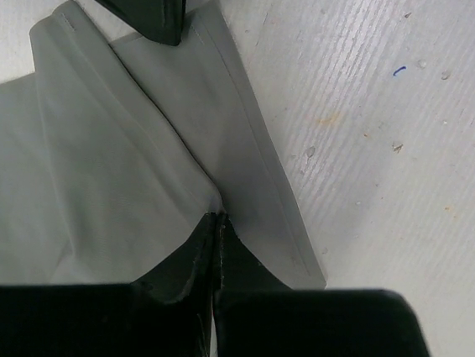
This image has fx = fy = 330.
how far sideways is the grey cloth seen at (122, 194) from the tool tip
[A] 4.4cm to the right
[B] 4.4cm to the left
[B]

How much farther forward along the gripper's axis is the grey cloth seen at (122, 194) than the fingertips?
[A] 0.9cm
[B] 2.1cm
[A]

